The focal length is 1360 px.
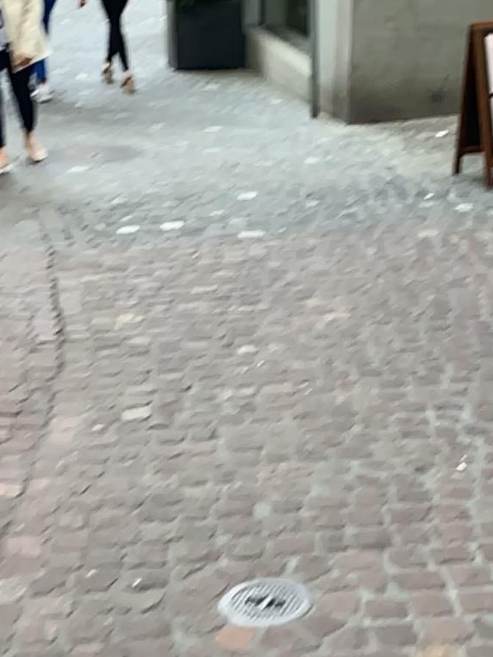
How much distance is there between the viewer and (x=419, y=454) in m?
3.77

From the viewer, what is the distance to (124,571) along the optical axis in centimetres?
320

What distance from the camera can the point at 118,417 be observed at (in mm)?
4118

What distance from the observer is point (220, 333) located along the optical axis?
4845mm

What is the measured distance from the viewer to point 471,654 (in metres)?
2.79
